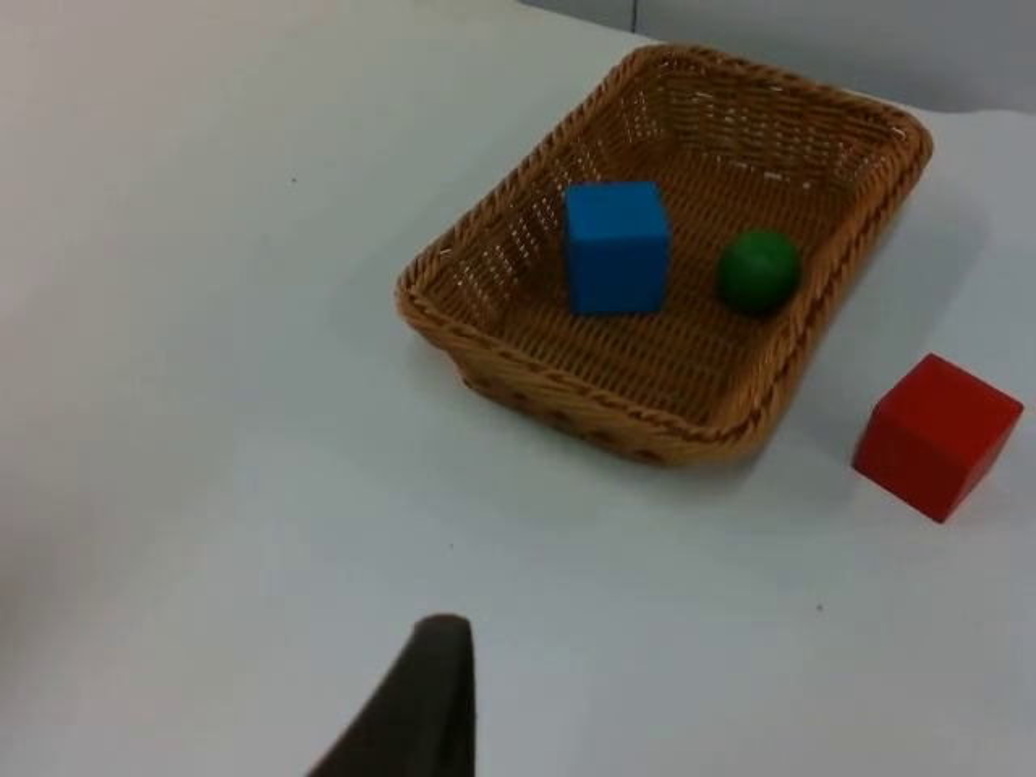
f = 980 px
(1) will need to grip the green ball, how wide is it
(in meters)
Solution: I'd estimate 0.042 m.
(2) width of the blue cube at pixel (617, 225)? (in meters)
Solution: Maybe 0.052 m.
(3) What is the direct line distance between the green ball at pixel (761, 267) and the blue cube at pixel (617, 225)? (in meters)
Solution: They're about 0.080 m apart.
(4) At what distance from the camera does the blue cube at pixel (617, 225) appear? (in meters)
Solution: Around 0.503 m.
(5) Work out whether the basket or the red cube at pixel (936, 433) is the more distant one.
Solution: Probably the basket.
